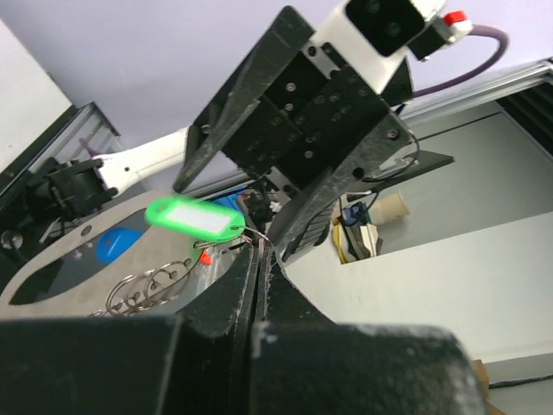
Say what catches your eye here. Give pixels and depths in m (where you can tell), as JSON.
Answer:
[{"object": "blue tag", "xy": [119, 245]}, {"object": "green tag", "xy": [193, 216], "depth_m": 0.148}]

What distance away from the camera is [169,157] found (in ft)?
1.806

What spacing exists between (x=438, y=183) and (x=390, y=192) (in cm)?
44.1

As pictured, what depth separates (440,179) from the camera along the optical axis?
3281mm

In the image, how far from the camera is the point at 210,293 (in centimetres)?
9.2

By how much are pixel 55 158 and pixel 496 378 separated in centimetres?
254.8

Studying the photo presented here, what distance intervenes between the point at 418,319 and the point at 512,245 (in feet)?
2.748

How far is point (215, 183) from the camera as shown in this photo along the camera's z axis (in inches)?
34.16

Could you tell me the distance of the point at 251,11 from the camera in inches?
25.77

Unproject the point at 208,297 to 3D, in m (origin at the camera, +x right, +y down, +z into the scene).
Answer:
(-0.017, 0.023, 0.089)

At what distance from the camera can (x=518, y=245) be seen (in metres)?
2.352

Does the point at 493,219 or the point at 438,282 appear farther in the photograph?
the point at 493,219

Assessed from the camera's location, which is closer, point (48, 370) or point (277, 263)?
point (48, 370)

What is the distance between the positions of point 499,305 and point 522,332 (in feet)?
0.609

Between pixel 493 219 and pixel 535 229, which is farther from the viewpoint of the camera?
pixel 493 219

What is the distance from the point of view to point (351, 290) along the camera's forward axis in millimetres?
2557

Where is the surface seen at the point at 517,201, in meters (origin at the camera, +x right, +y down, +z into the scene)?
(1.985, -0.047, 2.866)

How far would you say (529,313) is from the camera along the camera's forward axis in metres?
2.058
